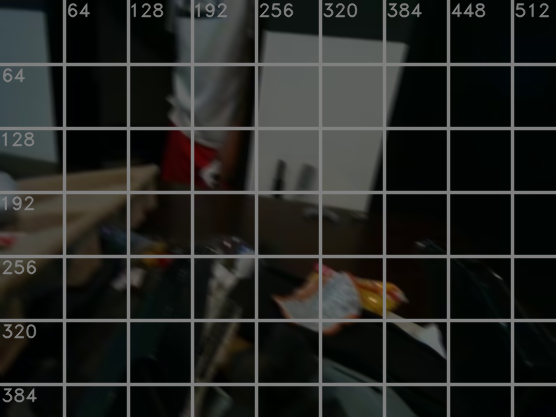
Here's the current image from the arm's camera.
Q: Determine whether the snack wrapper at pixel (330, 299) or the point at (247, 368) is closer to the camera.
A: the point at (247, 368)
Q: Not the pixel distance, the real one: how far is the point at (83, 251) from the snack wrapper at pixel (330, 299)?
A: ~22.2 cm
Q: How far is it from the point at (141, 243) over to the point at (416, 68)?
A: ~74.9 cm
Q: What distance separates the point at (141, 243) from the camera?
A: ~37.6 cm
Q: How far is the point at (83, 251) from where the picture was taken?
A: ~29.1 cm
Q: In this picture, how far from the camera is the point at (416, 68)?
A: ~82.9 cm
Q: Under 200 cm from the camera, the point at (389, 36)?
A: yes
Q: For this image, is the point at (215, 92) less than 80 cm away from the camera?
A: no
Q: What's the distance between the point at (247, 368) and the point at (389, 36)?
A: ~84.1 cm
